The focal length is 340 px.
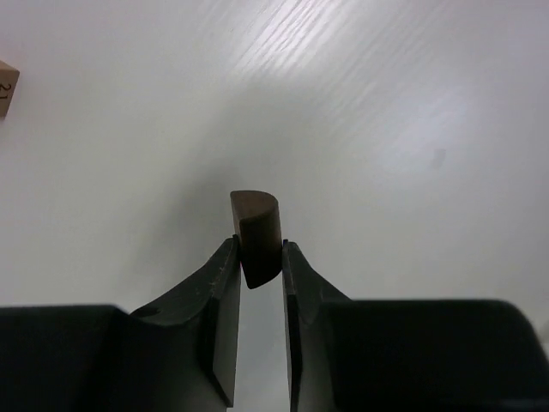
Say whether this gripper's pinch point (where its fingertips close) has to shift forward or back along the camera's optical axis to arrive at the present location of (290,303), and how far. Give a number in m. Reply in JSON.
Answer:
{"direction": "back", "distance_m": 0.070}

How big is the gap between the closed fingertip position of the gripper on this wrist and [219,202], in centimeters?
4.5

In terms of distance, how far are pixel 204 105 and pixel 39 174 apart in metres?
0.097

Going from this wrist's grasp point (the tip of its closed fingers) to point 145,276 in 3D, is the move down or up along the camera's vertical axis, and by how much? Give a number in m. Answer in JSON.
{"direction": "down", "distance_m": 0.023}

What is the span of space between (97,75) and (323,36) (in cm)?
11.0

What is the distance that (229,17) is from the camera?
152 mm

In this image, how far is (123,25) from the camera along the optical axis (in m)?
0.153

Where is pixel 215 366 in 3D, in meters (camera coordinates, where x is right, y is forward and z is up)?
(-0.015, 0.079, -0.038)

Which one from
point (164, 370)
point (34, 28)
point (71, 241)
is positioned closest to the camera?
point (164, 370)

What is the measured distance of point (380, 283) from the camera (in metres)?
0.197

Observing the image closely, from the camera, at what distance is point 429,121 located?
167mm

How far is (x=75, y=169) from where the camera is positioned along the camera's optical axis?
17.6 cm

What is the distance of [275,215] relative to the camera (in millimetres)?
130

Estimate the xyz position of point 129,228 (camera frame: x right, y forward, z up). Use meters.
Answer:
(-0.082, 0.186, -0.012)

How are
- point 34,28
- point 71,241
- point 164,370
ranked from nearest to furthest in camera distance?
point 164,370, point 34,28, point 71,241

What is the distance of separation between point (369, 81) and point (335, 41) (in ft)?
0.081

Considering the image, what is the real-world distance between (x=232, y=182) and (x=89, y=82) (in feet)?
0.276

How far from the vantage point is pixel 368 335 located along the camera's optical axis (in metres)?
0.032

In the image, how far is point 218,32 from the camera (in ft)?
0.506

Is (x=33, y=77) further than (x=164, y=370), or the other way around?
(x=33, y=77)

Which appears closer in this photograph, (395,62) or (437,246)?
(395,62)

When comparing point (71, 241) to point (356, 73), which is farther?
point (71, 241)

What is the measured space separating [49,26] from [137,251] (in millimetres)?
118

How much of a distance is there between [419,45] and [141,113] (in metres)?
0.137

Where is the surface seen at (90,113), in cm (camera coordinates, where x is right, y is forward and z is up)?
(-9.3, 16.6, 4.6)

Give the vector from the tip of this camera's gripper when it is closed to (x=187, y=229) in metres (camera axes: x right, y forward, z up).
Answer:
(-0.043, 0.037, 0.006)

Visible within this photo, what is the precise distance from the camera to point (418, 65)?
0.520ft
